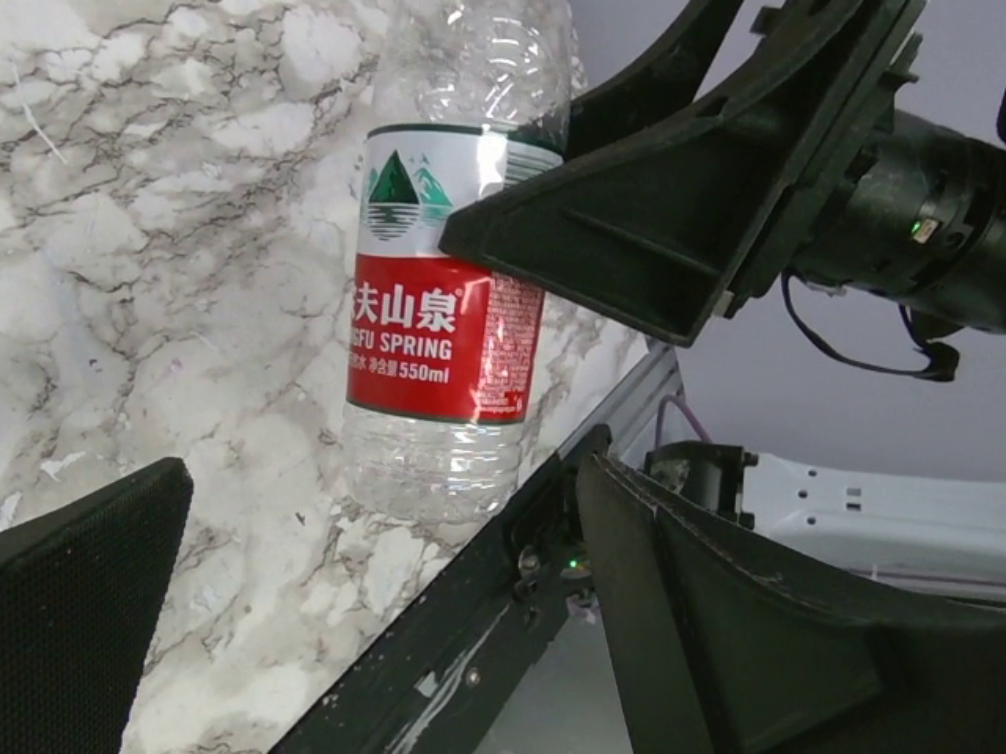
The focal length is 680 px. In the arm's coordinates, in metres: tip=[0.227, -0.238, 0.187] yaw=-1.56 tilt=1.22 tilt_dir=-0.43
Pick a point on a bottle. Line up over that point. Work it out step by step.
Bottle: pixel (470, 98)
Going straight down, the gripper lands at: (43, 475)
Error right in the image ≈ 0.046 m
Error up in the image ≈ 0.112 m
Image right, in the arm's axes = (cos(yaw), sin(yaw)) = (cos(-1.56), sin(-1.56)) = (0.011, -1.000)
Image up, in the arm's axes = (-sin(yaw), cos(yaw)) = (1.000, 0.011)
Move = error right × image right + error up × image up = 0.046 × (0.011, -1.000) + 0.112 × (1.000, 0.011) = (0.113, -0.045) m
Goal = tip + move = (0.227, -0.238) + (0.113, -0.045) = (0.340, -0.283) m
Distance to move = √(0.113² + (-0.045)²) = 0.122 m
Lined up already (within 0.02 m)? 0.122 ≥ 0.02, so no
